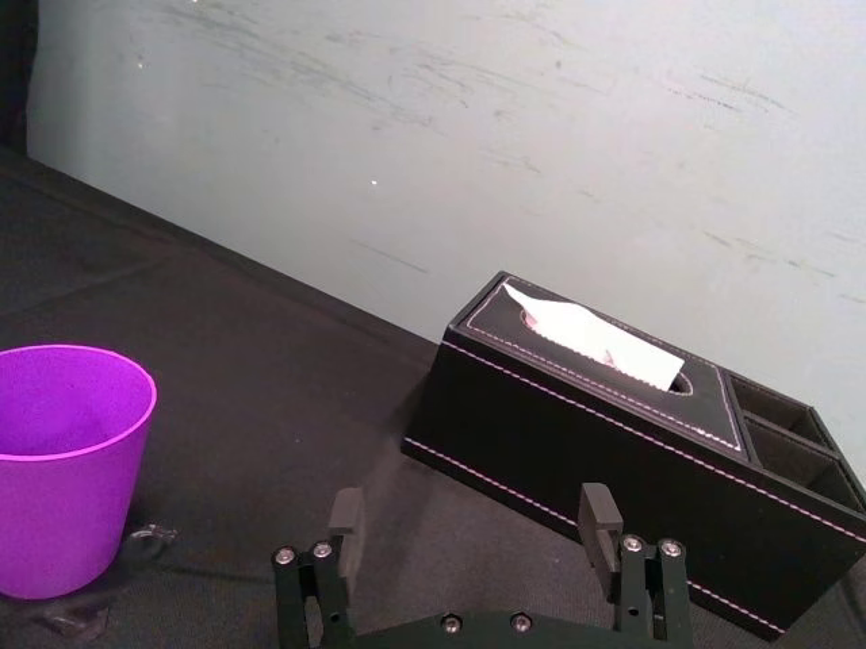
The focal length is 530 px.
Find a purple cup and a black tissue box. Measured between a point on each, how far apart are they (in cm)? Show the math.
Purple cup: at (76, 404), depth ≈ 21.6 cm
Black tissue box: at (717, 463), depth ≈ 27.1 cm
Offset in the image plane ≈ 29.4 cm
Depth offset = 27.1 - 21.6 = 5.5 cm
Distance = √(offset in the image plane² + depth offset²) = √(29.4² + 5.5²) = 29.9 cm
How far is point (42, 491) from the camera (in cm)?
16.7
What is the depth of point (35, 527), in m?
0.176
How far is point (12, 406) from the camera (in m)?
0.201
